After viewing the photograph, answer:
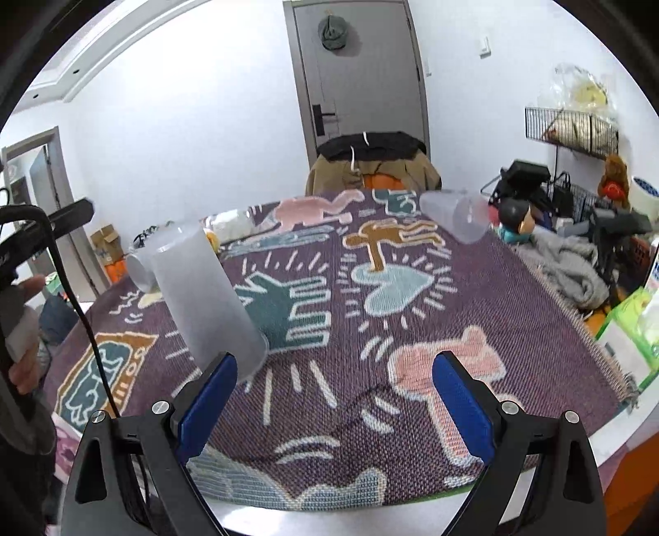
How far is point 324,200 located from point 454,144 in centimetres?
113.1

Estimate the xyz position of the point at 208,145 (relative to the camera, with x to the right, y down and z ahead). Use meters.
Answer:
(-0.941, -1.033, 1.532)

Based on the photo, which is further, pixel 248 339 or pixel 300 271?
pixel 300 271

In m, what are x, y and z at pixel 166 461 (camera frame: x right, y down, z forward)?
(-0.044, 0.046, 0.043)

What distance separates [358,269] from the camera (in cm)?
36.6

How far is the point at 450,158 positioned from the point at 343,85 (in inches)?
34.19

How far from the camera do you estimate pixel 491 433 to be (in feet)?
0.185

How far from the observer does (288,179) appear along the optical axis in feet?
5.701

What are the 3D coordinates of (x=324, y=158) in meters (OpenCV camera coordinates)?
(-0.041, -0.563, 1.052)

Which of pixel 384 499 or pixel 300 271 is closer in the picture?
pixel 384 499

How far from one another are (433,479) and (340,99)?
1880mm

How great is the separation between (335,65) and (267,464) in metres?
1.946

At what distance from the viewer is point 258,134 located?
5.002 ft

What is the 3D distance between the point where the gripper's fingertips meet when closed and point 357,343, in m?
0.121

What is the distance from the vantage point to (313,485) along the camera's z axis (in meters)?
0.138

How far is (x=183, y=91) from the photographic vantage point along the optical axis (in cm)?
124.2

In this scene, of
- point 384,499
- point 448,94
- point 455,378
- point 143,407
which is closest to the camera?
point 455,378

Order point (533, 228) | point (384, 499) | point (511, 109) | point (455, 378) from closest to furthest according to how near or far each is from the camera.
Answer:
point (455, 378) < point (384, 499) < point (533, 228) < point (511, 109)

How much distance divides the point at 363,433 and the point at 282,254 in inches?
13.34

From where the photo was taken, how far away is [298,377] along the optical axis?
0.747 feet

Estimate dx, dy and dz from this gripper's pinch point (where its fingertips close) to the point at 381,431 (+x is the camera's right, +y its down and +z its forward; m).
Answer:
(0.036, 0.077, 0.040)

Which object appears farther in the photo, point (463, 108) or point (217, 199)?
point (217, 199)

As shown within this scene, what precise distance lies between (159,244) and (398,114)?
1.829 metres

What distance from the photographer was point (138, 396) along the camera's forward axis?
0.210 meters

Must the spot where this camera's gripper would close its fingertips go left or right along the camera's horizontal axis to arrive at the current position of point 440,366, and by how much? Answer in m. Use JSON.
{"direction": "right", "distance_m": 0.047}

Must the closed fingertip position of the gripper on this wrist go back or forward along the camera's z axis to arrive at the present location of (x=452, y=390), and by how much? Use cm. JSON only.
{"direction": "back", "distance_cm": 4.1}

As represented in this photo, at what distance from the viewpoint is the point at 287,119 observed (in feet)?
4.842
